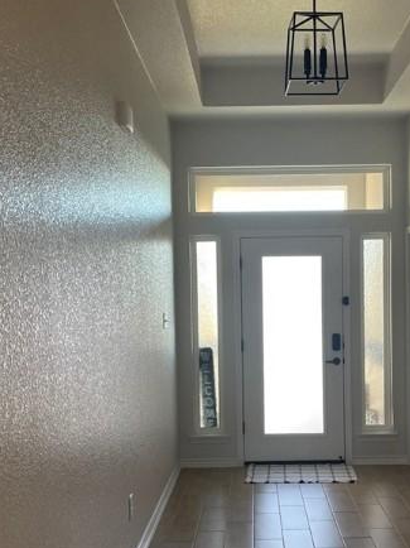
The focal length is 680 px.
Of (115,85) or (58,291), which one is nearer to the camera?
(58,291)

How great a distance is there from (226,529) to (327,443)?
1.81 meters

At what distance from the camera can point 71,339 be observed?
2.50 m

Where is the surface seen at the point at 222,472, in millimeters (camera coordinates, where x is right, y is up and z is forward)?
(145, -1658, 5587)

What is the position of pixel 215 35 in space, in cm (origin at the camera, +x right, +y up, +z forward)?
(8, 158, 473)

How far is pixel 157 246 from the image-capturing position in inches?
192

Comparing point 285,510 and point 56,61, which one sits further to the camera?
point 285,510

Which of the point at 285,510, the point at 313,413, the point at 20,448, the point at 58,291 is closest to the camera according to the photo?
the point at 20,448

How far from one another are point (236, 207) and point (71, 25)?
340 centimetres

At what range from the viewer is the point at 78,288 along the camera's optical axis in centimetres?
264

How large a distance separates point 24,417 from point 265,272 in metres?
4.06

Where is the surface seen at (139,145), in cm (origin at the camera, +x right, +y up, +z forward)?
(-38, 75, 416)

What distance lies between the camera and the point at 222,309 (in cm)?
587

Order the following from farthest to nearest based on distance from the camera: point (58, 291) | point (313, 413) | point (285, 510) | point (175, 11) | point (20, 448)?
1. point (313, 413)
2. point (285, 510)
3. point (175, 11)
4. point (58, 291)
5. point (20, 448)

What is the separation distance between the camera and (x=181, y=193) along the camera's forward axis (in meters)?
5.87

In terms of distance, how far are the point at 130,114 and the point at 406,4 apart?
185cm

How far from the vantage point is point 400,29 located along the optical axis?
4.59m

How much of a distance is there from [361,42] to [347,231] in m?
1.60

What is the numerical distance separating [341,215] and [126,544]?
11.4 ft

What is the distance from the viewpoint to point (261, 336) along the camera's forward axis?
583 cm

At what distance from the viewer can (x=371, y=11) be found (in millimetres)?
4293

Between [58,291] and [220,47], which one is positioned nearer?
[58,291]

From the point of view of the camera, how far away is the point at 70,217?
2554 millimetres
